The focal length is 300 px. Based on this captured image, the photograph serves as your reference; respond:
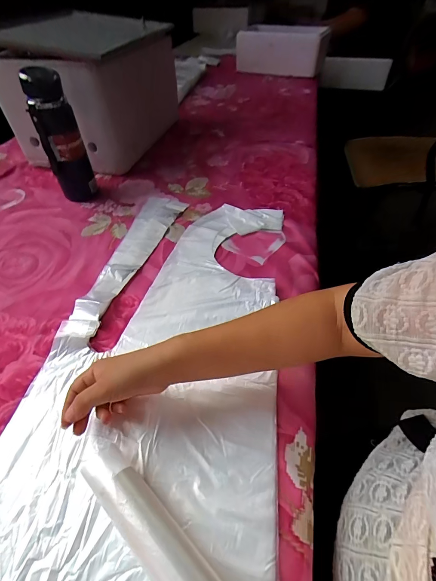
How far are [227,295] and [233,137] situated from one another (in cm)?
57.7

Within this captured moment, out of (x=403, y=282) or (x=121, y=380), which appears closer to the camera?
(x=403, y=282)

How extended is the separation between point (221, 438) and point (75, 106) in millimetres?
668

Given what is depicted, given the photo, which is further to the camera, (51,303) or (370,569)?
(51,303)

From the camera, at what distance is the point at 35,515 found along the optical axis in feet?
0.975

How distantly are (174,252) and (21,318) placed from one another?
26.6cm

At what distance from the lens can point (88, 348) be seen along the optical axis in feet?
1.378

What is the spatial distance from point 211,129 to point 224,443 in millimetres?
846

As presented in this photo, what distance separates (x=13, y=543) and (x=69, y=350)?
8.03 inches

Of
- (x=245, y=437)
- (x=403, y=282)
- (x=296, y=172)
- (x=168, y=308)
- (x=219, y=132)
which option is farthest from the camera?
(x=219, y=132)

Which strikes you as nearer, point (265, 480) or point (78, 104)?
point (265, 480)

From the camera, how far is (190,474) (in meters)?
0.324

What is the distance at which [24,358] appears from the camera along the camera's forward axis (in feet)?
1.373

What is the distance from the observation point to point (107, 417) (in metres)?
0.339

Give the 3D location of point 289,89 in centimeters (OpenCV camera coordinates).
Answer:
(26.9, -76.1, 114.6)

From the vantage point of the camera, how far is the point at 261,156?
80.6cm

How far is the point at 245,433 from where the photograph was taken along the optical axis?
350mm

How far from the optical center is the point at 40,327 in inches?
17.86

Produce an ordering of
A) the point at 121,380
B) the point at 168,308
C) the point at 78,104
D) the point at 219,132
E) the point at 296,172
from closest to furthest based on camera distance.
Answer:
the point at 121,380
the point at 168,308
the point at 78,104
the point at 296,172
the point at 219,132

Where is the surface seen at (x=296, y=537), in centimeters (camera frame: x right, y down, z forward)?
(7.6, 23.7, 29.0)

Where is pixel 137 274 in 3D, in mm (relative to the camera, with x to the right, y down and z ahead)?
(-141, -27, 531)

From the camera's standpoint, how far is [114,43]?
652mm

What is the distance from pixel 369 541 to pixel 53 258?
1.969ft
